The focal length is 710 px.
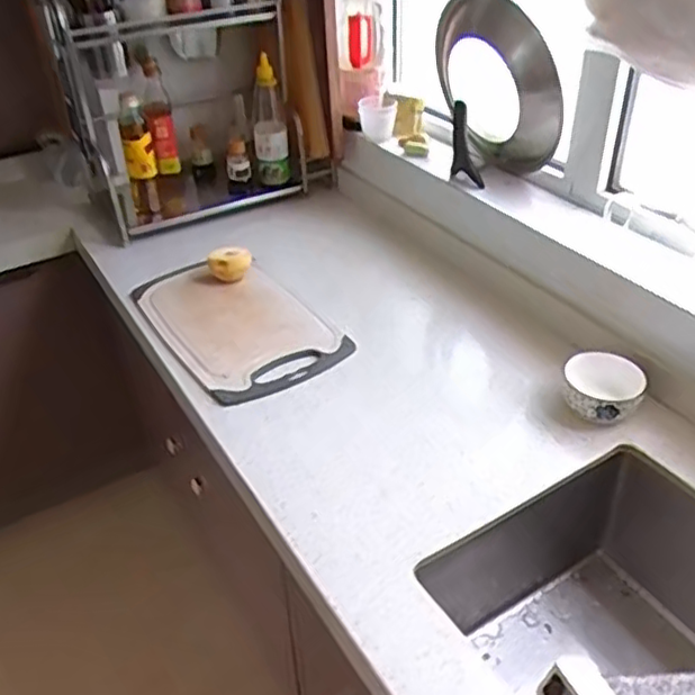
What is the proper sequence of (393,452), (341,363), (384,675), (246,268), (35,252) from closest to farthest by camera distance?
(384,675)
(393,452)
(341,363)
(246,268)
(35,252)

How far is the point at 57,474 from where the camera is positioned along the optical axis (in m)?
1.551

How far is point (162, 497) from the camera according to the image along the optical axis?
5.459ft

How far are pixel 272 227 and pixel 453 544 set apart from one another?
31.54 inches

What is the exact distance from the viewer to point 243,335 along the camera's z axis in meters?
1.076

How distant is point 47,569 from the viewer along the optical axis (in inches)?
66.12

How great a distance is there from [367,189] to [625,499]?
858mm

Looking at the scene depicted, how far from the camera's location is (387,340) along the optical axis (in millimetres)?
1132

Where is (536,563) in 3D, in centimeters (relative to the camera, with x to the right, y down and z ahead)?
(25.5, 29.1, 95.8)

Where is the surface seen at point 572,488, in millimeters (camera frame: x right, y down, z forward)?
(281, 176, 888)

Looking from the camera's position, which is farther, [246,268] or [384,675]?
[246,268]

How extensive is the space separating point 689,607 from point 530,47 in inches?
33.20

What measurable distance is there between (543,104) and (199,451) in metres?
1.006

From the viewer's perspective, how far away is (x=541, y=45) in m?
1.065

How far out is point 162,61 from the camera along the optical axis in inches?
59.07

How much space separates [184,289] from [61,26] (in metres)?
0.652

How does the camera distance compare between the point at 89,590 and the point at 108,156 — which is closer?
the point at 108,156

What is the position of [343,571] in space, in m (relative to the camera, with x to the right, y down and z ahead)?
(-0.004, 0.240, 0.763)

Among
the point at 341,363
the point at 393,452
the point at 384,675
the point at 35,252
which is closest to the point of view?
the point at 384,675

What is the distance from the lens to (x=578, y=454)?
88.6cm

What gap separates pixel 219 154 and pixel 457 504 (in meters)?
1.146

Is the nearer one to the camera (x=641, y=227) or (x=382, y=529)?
(x=382, y=529)

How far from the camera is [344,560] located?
30.49 inches
